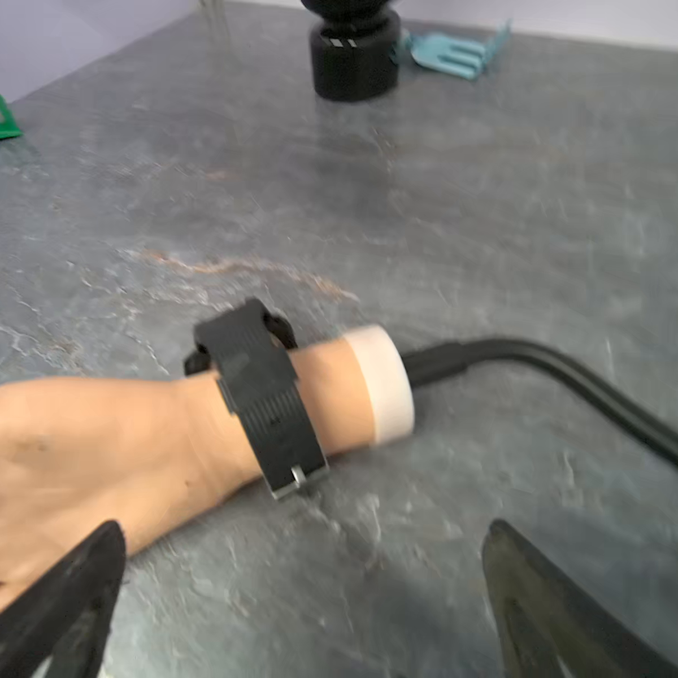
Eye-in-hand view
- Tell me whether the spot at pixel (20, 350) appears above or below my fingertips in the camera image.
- Above
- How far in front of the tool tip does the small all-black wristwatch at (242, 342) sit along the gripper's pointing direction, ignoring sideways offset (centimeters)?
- About 6.4 centimeters
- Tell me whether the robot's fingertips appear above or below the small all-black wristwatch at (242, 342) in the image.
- Below
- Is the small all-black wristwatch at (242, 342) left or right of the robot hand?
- Left
